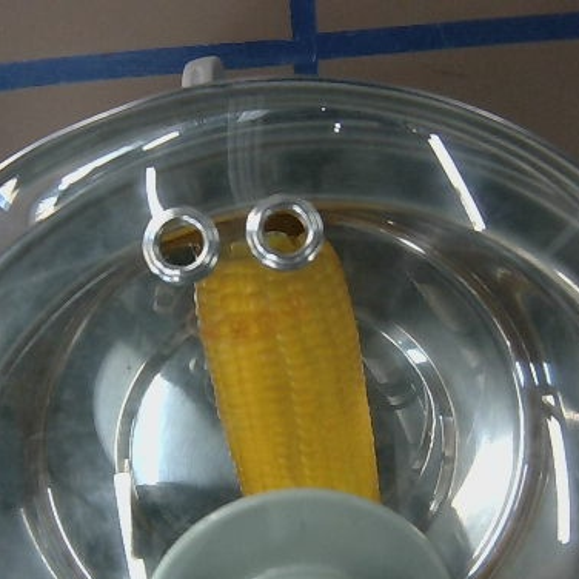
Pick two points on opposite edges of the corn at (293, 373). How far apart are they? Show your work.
True size ≈ 5.0 cm
Edges: (213, 386), (362, 363)
Apparent size = √((362 - 213)² + (386 - 363)²) = 151 px
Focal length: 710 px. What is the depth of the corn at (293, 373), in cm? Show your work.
Depth = focal length · true size / apparent size = 710 · 5.0 / 151 = 23.5 cm
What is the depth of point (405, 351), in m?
0.271
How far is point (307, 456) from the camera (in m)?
0.228
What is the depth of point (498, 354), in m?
0.255
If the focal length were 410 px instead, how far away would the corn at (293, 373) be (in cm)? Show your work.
Depth = focal length · true size / apparent size = 410 · 5.0 / 151 = 13.6 cm
